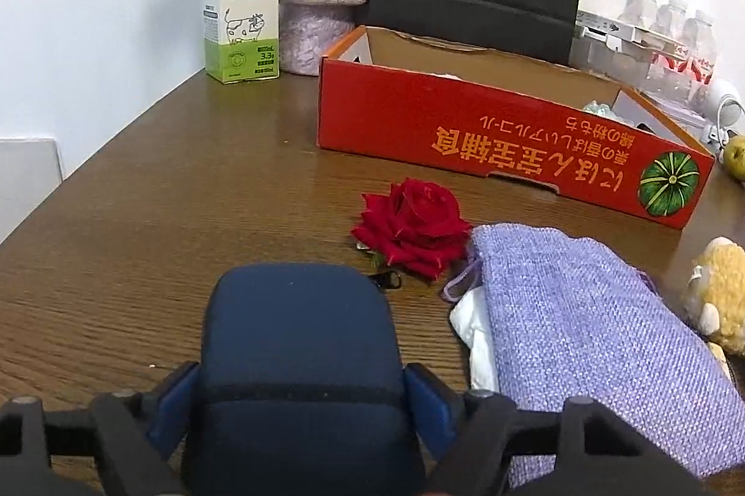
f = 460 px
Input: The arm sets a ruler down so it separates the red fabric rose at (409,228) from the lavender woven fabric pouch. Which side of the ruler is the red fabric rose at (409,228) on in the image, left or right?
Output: left
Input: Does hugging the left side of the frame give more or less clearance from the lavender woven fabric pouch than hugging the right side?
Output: more
